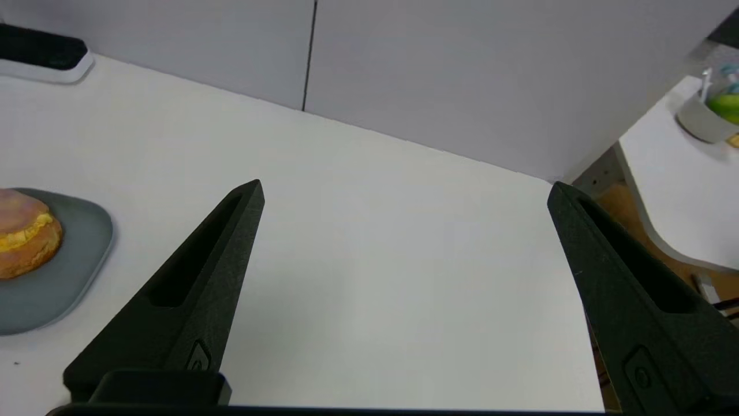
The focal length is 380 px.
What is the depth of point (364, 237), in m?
0.453
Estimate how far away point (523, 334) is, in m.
0.427
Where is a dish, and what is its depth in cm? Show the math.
Location: (64, 277)
Edge pixels: (45, 325), (69, 196)
Apparent size = √((69 − 45)² + (325 − 196)²) = 131 px
Actual size ≈ 12.7 cm
Depth = focal length × actual size ÷ apparent size = 380 × 12.7 ÷ 131 = 36.8 cm
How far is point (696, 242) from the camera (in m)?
0.599
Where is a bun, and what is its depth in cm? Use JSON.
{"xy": [23, 234], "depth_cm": 31.6}
